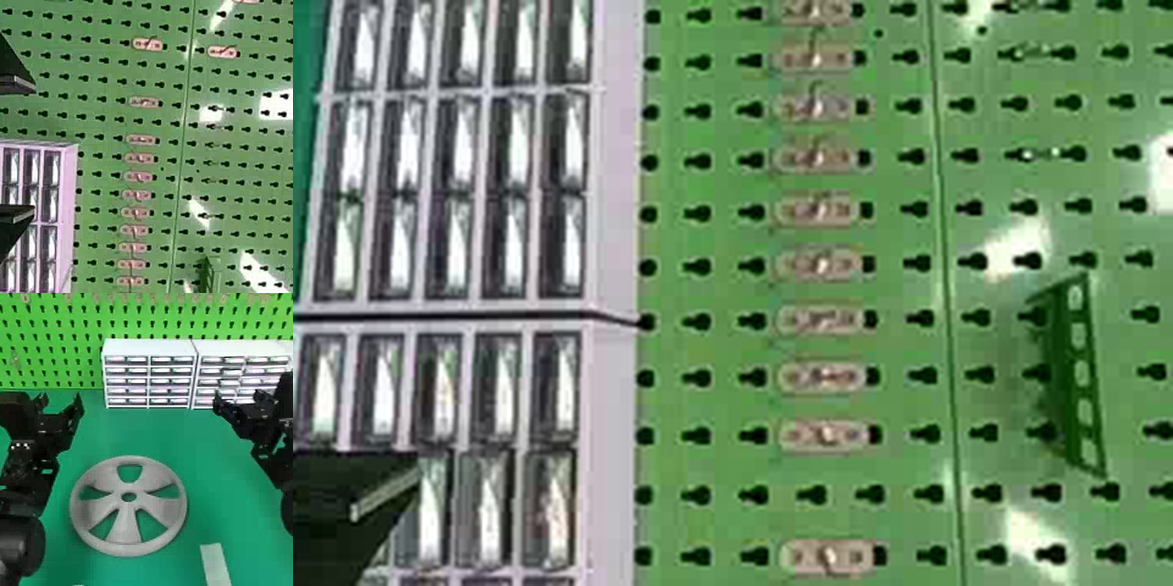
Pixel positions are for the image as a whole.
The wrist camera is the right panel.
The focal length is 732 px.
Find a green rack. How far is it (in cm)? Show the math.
Pixel: (1077, 375)
Edge pixels: (1061, 282), (1076, 467)
Apparent size = √((1076 − 1061)² + (467 − 282)²) = 186 px
Real size ≈ 15.4 cm
Depth = focal length × real size / apparent size = 732 × 15.4 / 186 = 60.6 cm
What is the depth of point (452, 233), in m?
0.523
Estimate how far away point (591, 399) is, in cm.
50.3
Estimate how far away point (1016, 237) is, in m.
0.659
